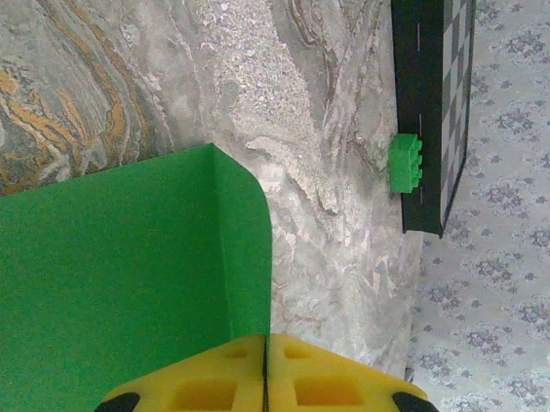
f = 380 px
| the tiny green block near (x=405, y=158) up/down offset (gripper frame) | 3.6 cm down |
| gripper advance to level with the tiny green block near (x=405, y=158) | 27.3 cm |
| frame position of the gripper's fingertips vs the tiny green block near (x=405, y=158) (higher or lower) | lower |
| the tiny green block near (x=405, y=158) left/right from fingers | 13.1 cm right |
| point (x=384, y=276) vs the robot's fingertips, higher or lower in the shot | higher |
